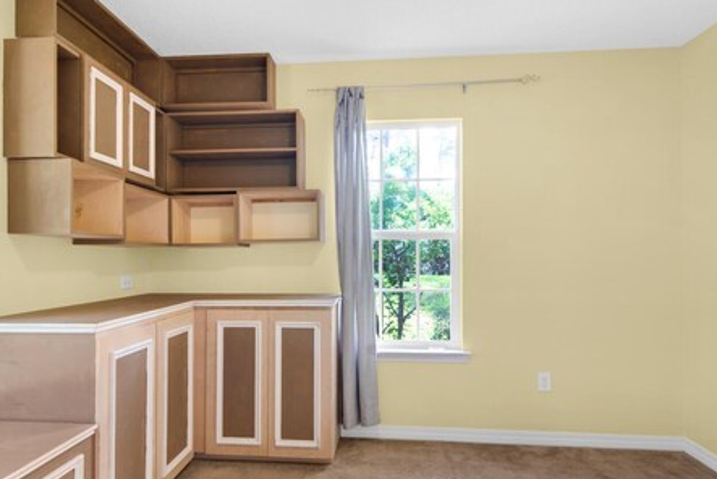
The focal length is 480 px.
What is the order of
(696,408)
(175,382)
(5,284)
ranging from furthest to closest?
1. (696,408)
2. (175,382)
3. (5,284)

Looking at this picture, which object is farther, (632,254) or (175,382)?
(632,254)

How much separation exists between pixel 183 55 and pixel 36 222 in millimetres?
1607

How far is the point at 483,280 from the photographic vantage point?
326 cm

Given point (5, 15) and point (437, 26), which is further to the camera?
point (437, 26)

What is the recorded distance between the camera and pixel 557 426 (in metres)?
3.20

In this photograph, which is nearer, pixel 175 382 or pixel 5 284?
pixel 5 284

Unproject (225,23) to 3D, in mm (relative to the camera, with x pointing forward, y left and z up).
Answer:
(2735, 774, 1251)

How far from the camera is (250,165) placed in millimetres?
3293

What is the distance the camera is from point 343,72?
332 cm

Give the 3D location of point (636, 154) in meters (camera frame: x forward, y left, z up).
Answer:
(3.20, -1.79, 0.55)

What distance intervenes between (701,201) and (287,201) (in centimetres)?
258

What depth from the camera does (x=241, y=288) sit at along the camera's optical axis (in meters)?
3.34

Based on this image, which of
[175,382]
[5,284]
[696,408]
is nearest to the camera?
[5,284]

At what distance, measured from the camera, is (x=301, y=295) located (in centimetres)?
314

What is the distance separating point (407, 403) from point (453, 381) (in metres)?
0.35

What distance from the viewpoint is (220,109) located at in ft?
10.2

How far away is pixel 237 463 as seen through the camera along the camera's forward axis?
2793 mm

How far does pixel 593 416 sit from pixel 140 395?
2.76 m

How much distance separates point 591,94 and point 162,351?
3.05 metres

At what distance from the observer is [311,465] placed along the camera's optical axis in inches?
111

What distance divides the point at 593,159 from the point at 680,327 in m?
1.20

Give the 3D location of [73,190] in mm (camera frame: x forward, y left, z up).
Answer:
(2251, 1385, 239)
